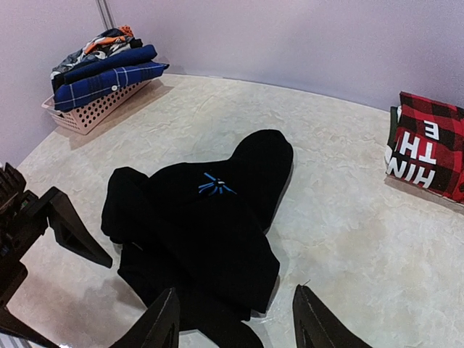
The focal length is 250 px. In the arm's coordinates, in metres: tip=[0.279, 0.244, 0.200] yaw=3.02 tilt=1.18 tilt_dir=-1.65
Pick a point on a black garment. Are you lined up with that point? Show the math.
Black garment: pixel (189, 226)
Going straight down, the gripper lands at: (256, 335)
Offset right in the image: about -0.063 m
Offset up in the image: about 0.111 m
Image right, in the arm's axes = (cos(yaw), sin(yaw)) = (cos(3.02), sin(3.02)) = (-0.993, 0.121)
Image up, in the arm's axes = (-sin(yaw), cos(yaw)) = (-0.121, -0.993)
Move = offset right * image right + offset up * image up = -0.063 * (-0.993, 0.121) + 0.111 * (-0.121, -0.993) = (0.049, -0.118) m
Goal = tip + move = (0.279, 0.244) + (0.049, -0.118) = (0.328, 0.126) m
Distance to move = sqrt(0.049^2 + (-0.118)^2) = 0.128 m
Lined up (within 0.02 m)? 0.128 >= 0.02, so no
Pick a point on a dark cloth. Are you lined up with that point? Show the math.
Dark cloth: pixel (425, 159)
Going straight down, the gripper lands at: (256, 335)
Offset right in the image: about 0.271 m
Offset up in the image: about 0.181 m
Image right, in the arm's axes = (cos(yaw), sin(yaw)) = (cos(3.02), sin(3.02)) = (-0.993, 0.121)
Image up, in the arm's axes = (-sin(yaw), cos(yaw)) = (-0.121, -0.993)
Move = offset right * image right + offset up * image up = 0.271 * (-0.993, 0.121) + 0.181 * (-0.121, -0.993) = (-0.291, -0.147) m
Goal = tip + move = (0.279, 0.244) + (-0.291, -0.147) = (-0.012, 0.097) m
Distance to move = sqrt((-0.291)^2 + (-0.147)^2) = 0.326 m
Lined up (within 0.02 m)? 0.326 >= 0.02, so no
